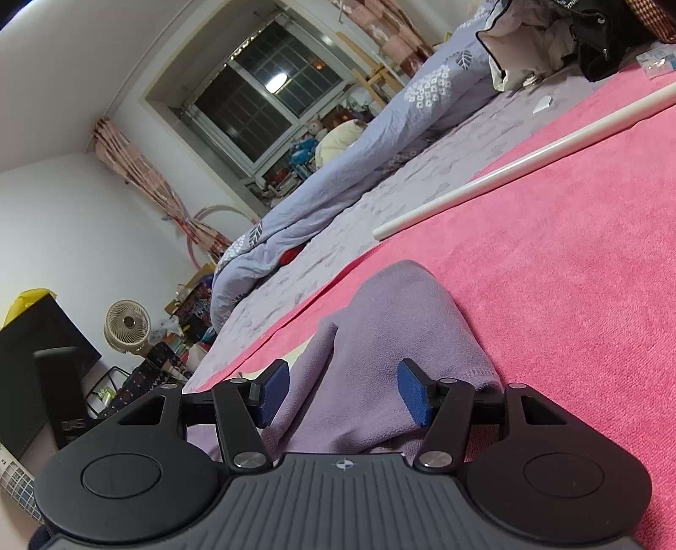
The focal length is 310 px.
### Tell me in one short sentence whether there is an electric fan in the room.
Yes, there is an electric fan on the left side of the room.

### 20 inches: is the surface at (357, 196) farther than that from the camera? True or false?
true

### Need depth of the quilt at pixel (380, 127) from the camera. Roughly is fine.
34 inches

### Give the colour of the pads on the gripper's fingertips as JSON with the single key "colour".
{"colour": "blue"}

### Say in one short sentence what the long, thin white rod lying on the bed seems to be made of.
It seems to be made of plastic.

